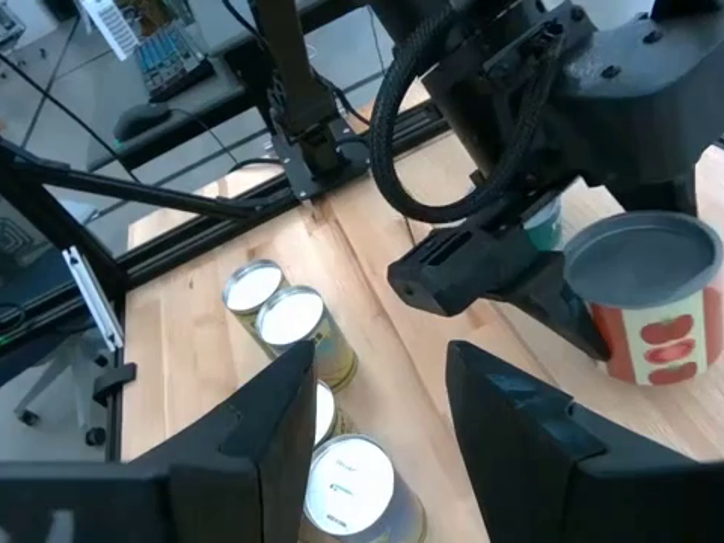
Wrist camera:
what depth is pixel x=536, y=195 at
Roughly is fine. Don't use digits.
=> Twenty-two centimetres
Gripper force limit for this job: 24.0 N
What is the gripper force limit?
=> The gripper force limit is 24.0 N.
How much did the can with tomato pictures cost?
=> Can't tell from the photo.
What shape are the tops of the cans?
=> The tops of the cans are round.
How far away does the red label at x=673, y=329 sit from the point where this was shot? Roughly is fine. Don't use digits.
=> Twenty-two centimetres
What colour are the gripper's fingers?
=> The gripper's fingers are black.
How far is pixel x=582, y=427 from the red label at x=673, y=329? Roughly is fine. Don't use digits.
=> Nineteen centimetres
